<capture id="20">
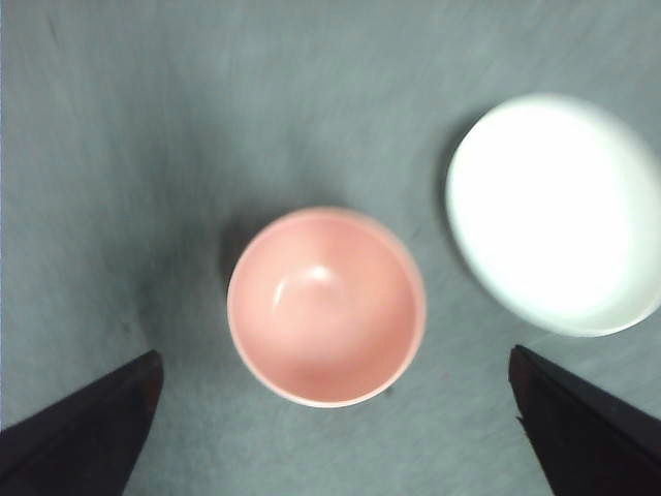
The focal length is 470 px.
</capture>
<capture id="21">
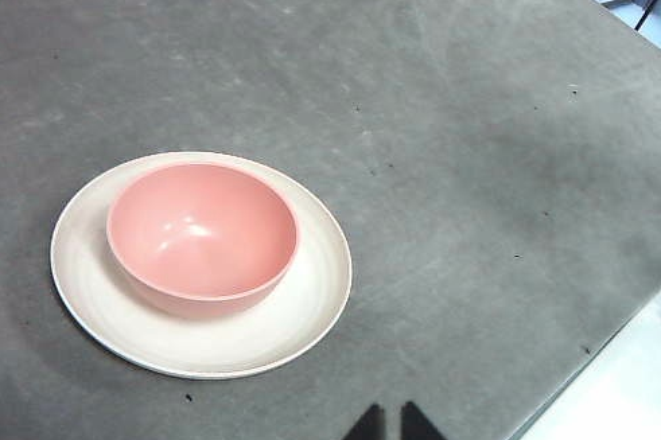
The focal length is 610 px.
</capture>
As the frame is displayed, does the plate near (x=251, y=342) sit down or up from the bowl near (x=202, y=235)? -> Down
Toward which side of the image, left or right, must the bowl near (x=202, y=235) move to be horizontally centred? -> Right
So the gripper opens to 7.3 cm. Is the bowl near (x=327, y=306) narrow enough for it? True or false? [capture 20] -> False
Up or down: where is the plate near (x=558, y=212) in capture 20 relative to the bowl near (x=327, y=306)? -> Up
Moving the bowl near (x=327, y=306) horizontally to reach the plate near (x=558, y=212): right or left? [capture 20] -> Right
